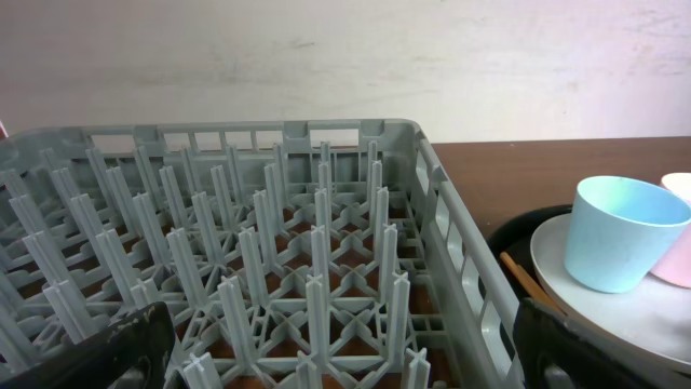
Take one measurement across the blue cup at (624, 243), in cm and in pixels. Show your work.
Physical span ≈ 10.3 cm
Endpoints: (614, 292), (639, 181)
Span in pixels = √((639 − 614)² + (292 − 181)²) = 114 px
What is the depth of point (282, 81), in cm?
57.3
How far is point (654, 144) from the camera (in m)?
0.613
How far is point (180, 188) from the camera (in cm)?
46.2
